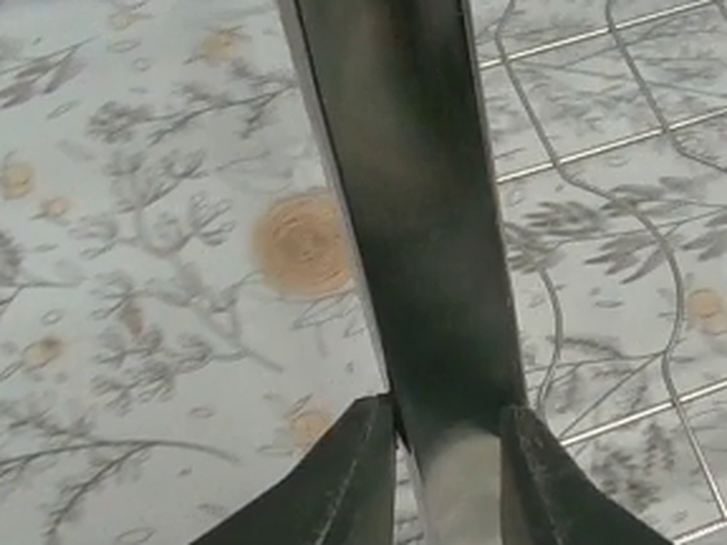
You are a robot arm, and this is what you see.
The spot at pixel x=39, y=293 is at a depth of 34.4 cm.
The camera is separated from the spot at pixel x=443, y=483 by 15.3 cm.
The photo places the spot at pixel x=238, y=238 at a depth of 34.8 cm.
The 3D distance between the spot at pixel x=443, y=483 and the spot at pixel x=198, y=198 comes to 22.2 cm.
